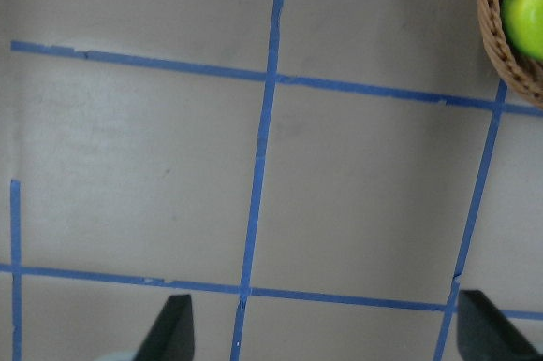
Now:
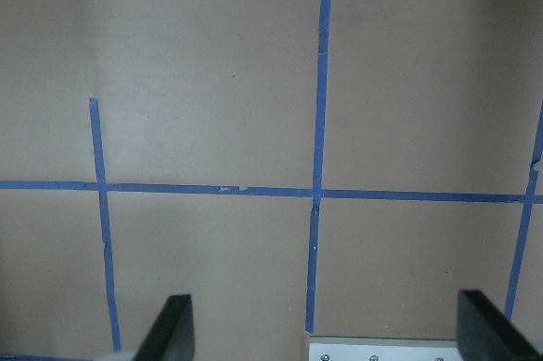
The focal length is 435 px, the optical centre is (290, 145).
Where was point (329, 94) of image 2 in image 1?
[263, 197]
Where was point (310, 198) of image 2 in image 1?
[237, 295]
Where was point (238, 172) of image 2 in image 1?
[164, 265]
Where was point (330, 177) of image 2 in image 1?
[259, 276]
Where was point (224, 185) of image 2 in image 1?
[148, 277]
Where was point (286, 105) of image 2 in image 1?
[220, 204]
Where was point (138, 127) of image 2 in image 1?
[61, 213]
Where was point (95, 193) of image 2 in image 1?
[9, 275]
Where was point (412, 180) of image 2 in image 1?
[339, 285]
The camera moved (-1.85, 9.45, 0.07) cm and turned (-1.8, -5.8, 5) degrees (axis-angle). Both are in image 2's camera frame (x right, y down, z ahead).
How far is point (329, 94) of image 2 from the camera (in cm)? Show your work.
In image 1: (263, 197)
Lens distortion: small
Without the rotation = (263, 197) rotated by (1.8, 5.8, -5) degrees = (311, 183)
Shift in y = 183 - 94 = 89 px
Pixels from centre = 183 - 145 = 38 px
Depth = (focal length · move down - pixels from centre · move ahead) / shift = (435 · 9.45 - 38 · 0.07) / 89 = (4110.75 - 2.66) / 89 = 4108.09 / 89 = 46.2 cm
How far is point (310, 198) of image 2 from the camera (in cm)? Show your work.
In image 1: (237, 295)
Lens distortion: small
Without the rotation = (237, 295) rotated by (1.8, 5.8, -5) degrees = (294, 281)
Shift in y = 281 - 198 = 83 px
Pixels from centre = 281 - 145 = 136 px
Depth = (focal length · move down - pixels from centre · move ahead) / shift = (435 · 9.45 - 136 · 0.07) / 83 = (4110.75 - 9.52) / 83 = 4101.23 / 83 = 49.4 cm
